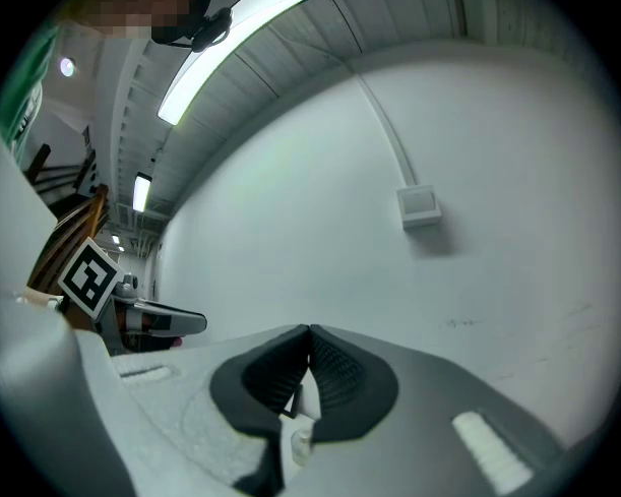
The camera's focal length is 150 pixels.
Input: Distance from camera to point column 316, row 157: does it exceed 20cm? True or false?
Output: true
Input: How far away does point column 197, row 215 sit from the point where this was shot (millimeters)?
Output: 1146mm.
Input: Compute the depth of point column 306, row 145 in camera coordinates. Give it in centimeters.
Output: 58.7cm, roughly.
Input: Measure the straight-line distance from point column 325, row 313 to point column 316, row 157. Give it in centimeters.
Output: I'd say 54.9cm.
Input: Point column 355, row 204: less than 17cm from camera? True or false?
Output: false
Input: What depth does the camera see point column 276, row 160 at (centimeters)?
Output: 67.4cm from the camera.
